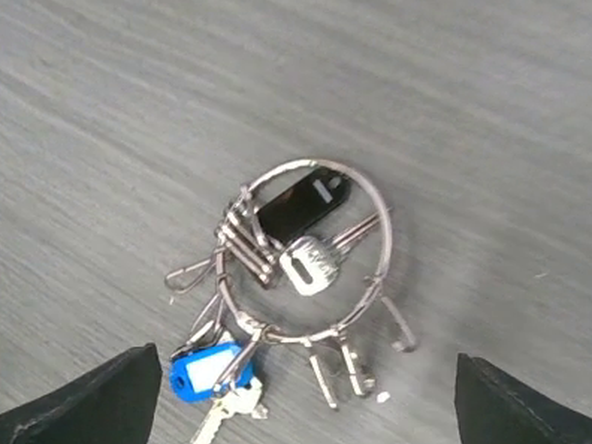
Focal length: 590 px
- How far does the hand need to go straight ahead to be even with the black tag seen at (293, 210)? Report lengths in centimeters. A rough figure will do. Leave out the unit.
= 11
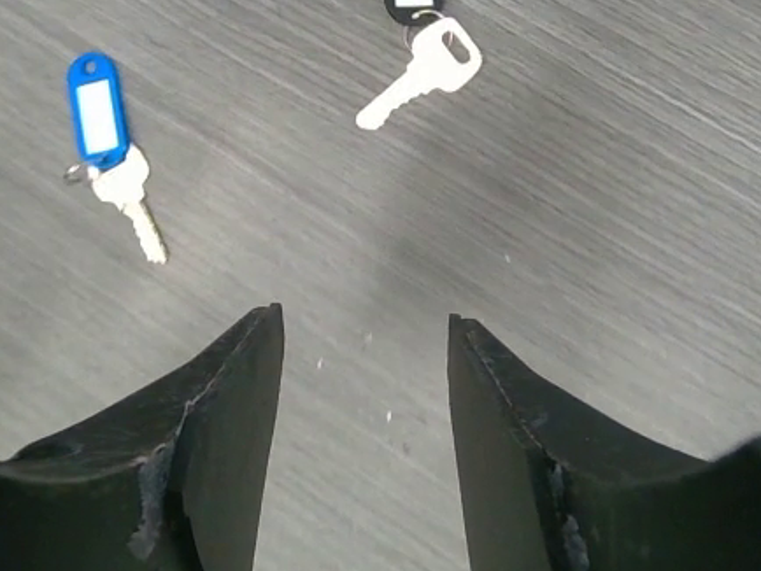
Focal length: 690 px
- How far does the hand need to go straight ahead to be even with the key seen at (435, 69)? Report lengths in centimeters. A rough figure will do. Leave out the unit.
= 14
